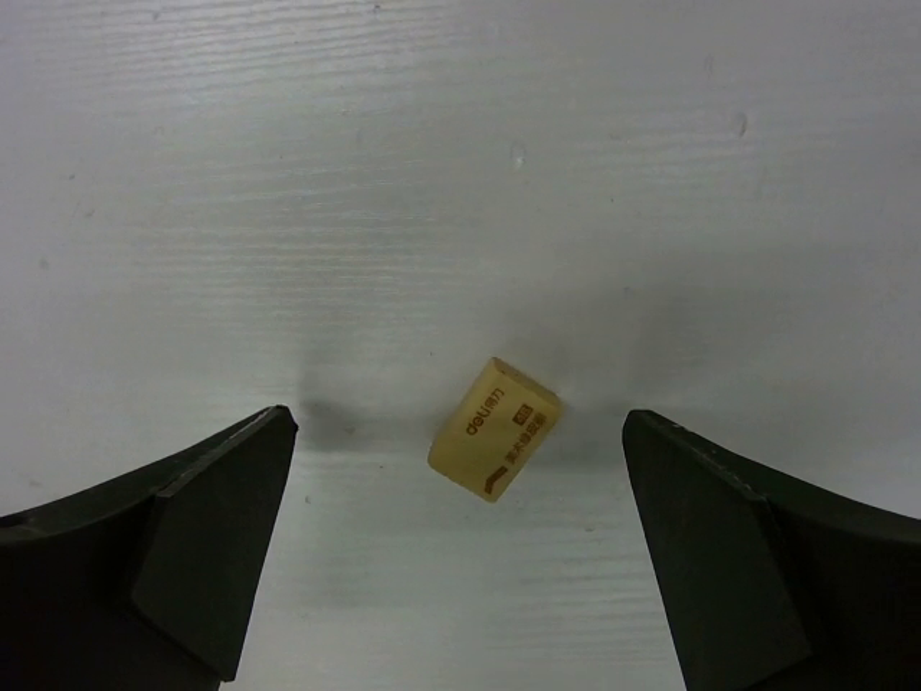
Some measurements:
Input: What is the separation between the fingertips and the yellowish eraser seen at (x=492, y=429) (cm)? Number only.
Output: 1.0
